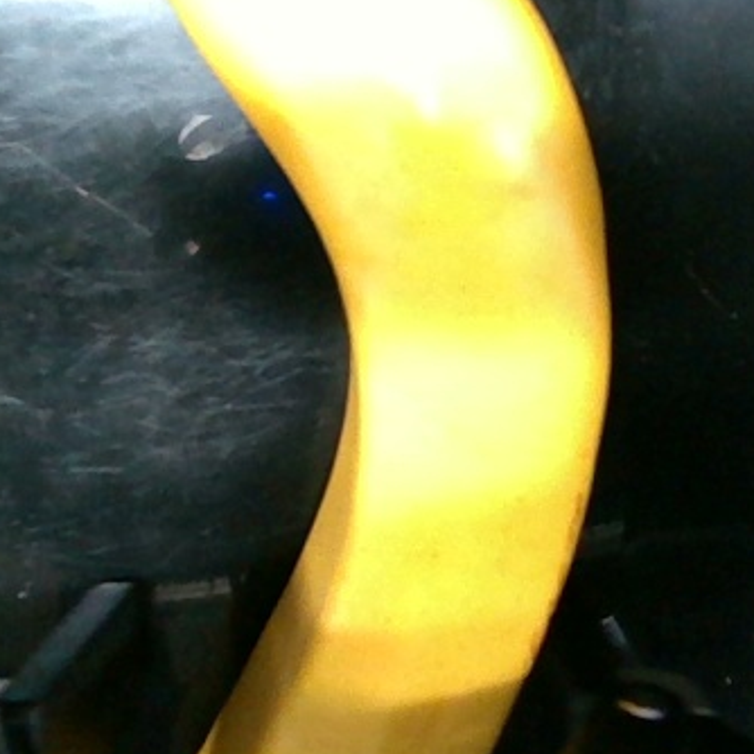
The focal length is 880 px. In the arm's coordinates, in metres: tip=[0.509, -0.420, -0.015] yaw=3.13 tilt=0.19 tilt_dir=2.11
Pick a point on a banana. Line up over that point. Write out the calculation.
Banana: at (369, 30)
Going straight down, the gripper lands at: (338, 613)
Error right in the image ≈ 0.006 m
Error up in the image ≈ 0.104 m
Image right, in the arm's axes = (cos(yaw), sin(yaw)) = (cos(3.13), sin(3.13)) = (-1.000, 0.012)
Image up, in the arm's axes = (-sin(yaw), cos(yaw)) = (-0.012, -1.000)
Move = error right · image right + error up · image up = 0.006 · (-1.000, 0.012) + 0.104 · (-0.012, -1.000) = (-0.007, -0.104) m
New position = tip + move = (0.509, -0.420) + (-0.007, -0.104) = (0.502, -0.524) m
Length of the move = √((-0.007)² + (-0.104)²) = 0.104 m
Lined up to begin with (within 0.02 m)? 0.104 ≥ 0.02, so no
